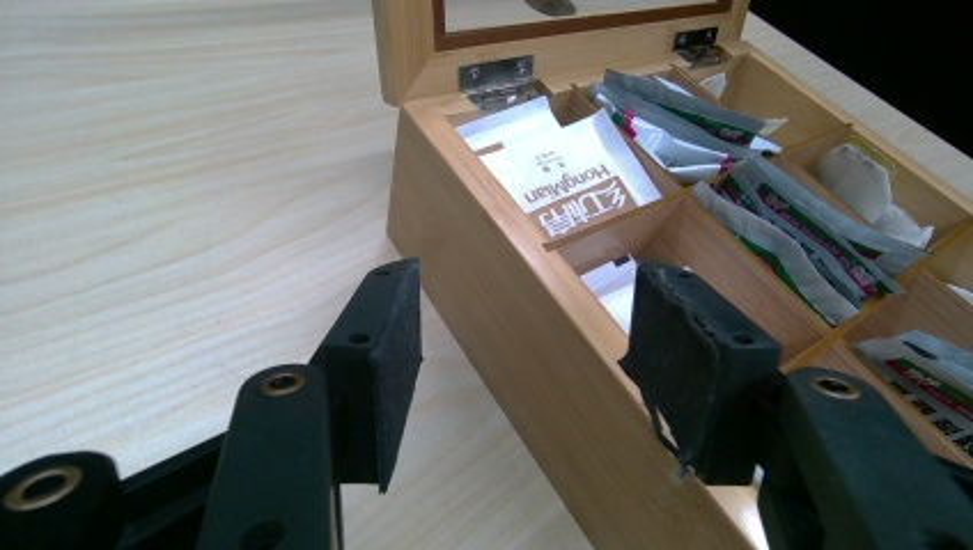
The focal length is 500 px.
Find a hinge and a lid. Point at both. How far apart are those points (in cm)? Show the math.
Hinge: pixel (499, 81), depth ≈ 20.6 cm
Lid: pixel (437, 35), depth ≈ 18.3 cm
Gap in the image plane ≈ 2.5 cm
Depth gap = 20.6 − 18.3 = 2.3 cm
Straight-line distance = √(gap in the image plane² + depth gap²) = √(2.5² + 2.3²) = 3.4 cm
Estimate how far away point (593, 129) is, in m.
0.20
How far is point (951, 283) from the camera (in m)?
0.24
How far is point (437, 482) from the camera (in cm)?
17.8
